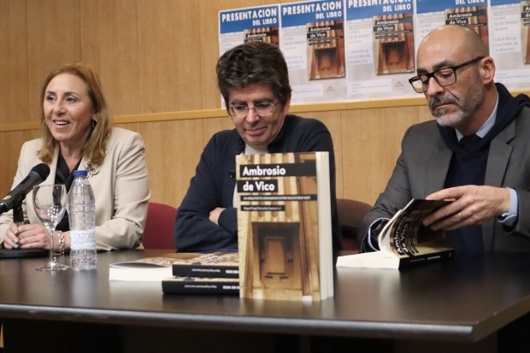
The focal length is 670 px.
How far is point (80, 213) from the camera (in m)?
1.946
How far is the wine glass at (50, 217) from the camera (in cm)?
204.3
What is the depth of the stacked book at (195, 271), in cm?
135.9
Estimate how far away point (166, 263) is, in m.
1.575
